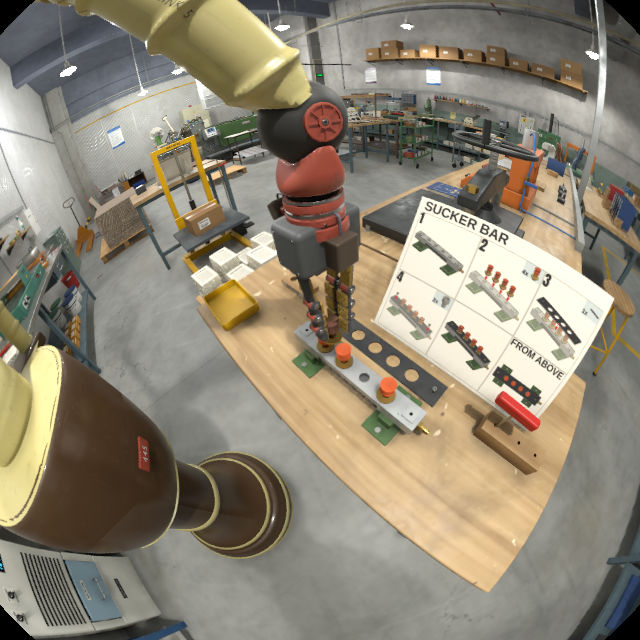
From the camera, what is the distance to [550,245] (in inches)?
29.74

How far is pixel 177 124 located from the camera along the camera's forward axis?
22.127 feet

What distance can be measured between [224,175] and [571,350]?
9.817ft

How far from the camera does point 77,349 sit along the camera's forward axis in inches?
55.15

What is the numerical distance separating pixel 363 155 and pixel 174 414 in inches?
223.79

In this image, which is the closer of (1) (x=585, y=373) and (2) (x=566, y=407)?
(2) (x=566, y=407)

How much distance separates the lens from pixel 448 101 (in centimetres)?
430.1

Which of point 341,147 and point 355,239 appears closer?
point 355,239

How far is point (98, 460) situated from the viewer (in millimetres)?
227

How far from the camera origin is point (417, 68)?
13.989ft

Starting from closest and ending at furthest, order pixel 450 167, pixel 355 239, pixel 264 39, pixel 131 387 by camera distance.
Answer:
pixel 264 39
pixel 355 239
pixel 131 387
pixel 450 167

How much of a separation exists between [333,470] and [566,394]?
553mm

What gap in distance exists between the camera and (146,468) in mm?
318

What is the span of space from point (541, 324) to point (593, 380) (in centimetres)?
185.0

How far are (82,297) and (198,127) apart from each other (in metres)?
5.83

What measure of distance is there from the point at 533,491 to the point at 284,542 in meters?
1.09

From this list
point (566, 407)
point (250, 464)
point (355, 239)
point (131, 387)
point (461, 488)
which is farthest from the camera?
point (131, 387)

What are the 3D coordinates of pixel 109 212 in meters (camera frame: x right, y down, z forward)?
(-3.167, -1.618, 2.735)

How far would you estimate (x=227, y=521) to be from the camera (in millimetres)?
671

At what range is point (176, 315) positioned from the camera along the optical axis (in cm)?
197.5

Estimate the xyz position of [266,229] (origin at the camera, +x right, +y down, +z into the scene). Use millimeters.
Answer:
(-603, -1020, 2749)

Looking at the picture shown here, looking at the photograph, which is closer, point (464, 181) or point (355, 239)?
point (355, 239)

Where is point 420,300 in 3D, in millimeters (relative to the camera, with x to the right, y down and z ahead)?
(204, -40, 498)
